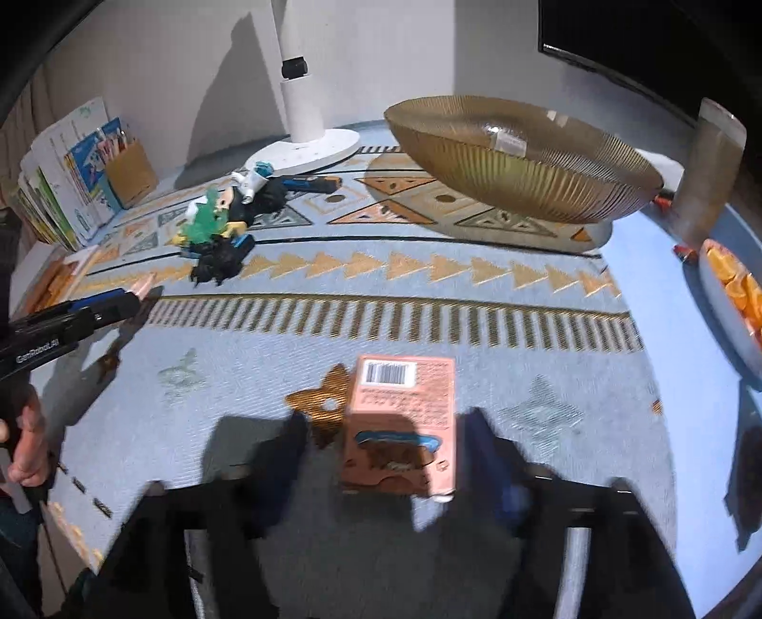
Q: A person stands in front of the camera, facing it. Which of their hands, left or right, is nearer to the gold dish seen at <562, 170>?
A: left
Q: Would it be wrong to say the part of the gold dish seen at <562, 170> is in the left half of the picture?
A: yes
